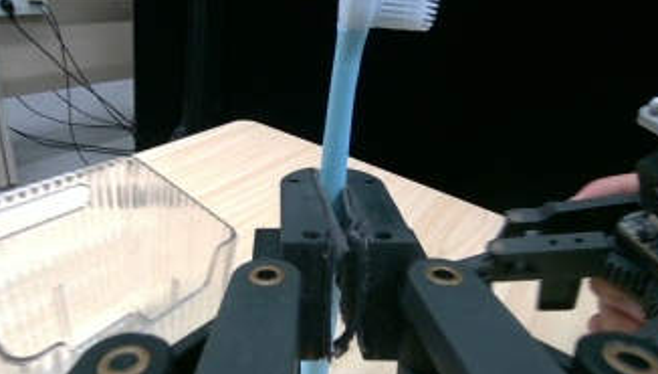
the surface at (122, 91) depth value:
1.711 meters.
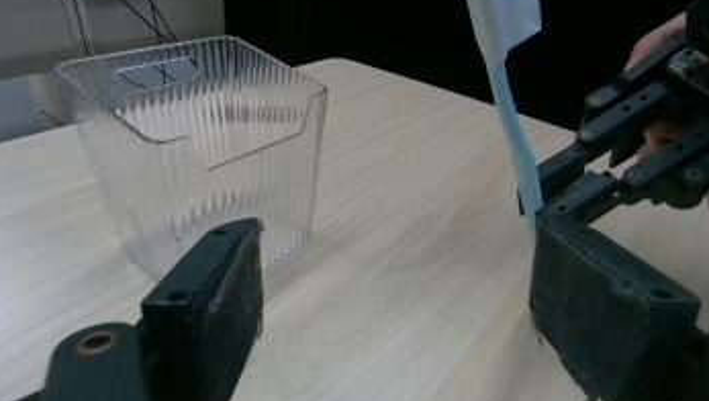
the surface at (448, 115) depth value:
0.521 meters.
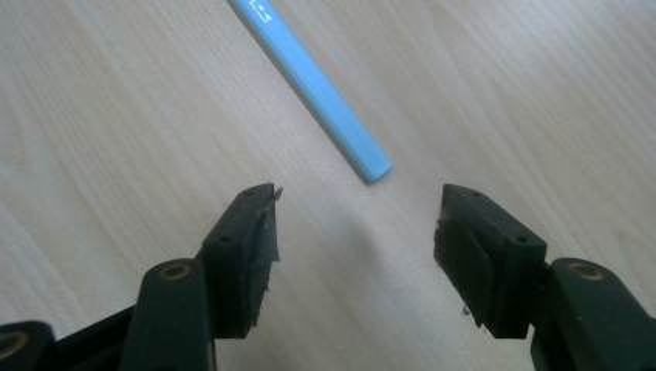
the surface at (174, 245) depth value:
0.131 meters.
